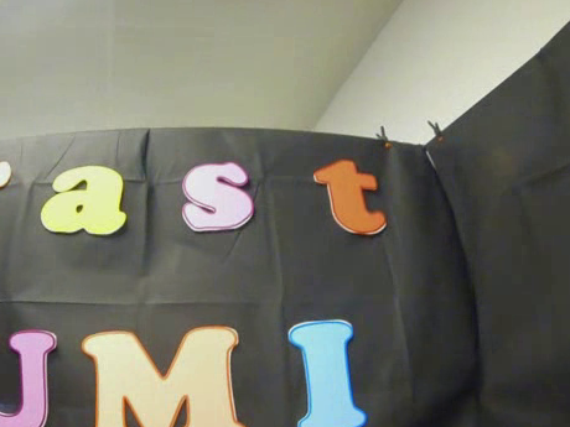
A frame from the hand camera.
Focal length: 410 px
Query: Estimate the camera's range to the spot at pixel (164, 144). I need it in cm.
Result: 121.0cm
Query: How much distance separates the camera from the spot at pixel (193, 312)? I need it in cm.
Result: 88.2cm
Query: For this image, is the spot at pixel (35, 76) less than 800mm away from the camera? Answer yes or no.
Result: No
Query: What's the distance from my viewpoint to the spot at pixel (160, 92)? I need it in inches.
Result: 96.1in
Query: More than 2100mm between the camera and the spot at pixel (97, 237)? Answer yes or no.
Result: No
